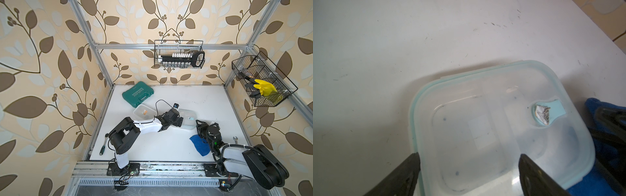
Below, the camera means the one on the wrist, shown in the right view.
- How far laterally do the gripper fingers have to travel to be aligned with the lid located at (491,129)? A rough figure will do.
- right: 4 centimetres
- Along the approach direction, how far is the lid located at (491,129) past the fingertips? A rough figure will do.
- around 8 centimetres
